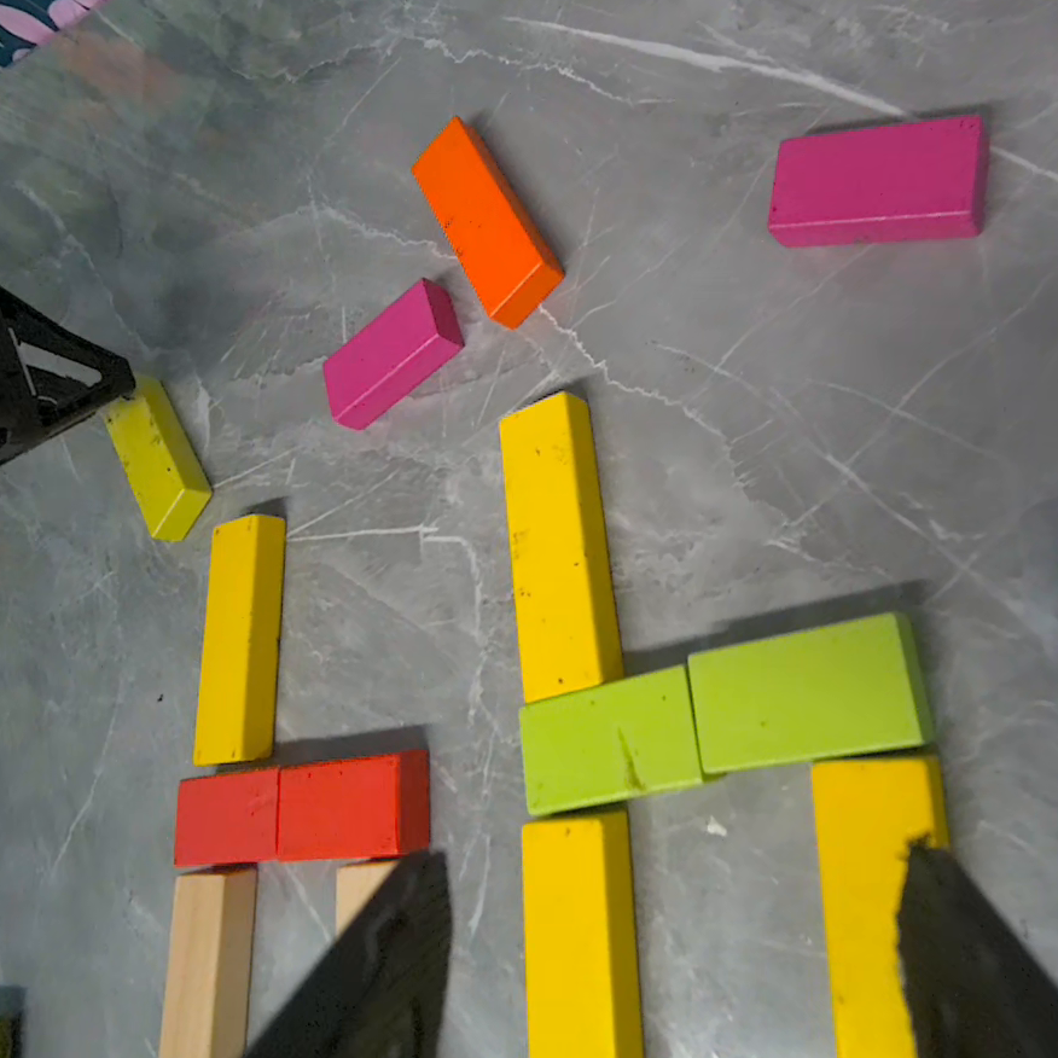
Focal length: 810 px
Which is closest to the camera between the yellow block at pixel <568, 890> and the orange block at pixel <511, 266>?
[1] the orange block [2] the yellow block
[2] the yellow block
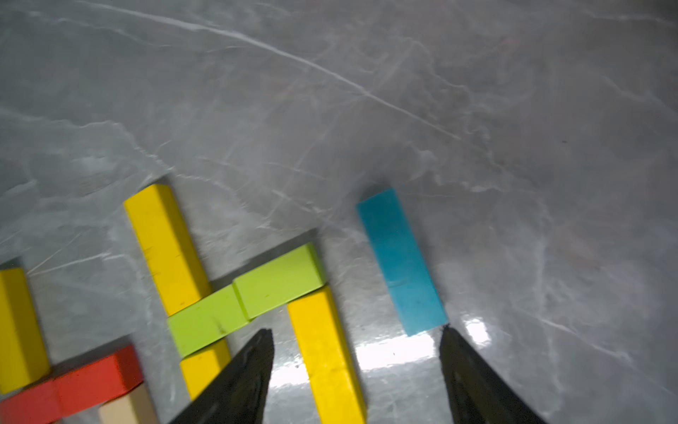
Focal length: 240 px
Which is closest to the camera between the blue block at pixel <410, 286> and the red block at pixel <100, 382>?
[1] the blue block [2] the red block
[1] the blue block
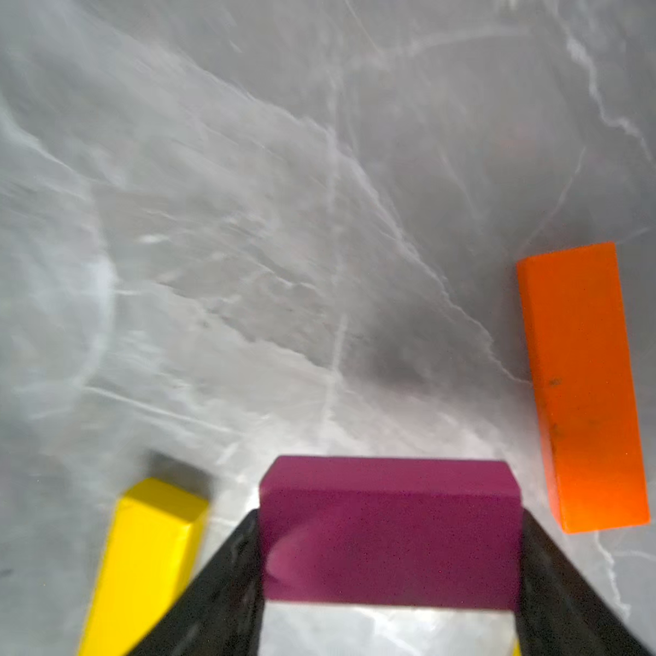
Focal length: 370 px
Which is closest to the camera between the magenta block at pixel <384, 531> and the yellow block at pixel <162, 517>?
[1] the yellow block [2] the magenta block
[2] the magenta block
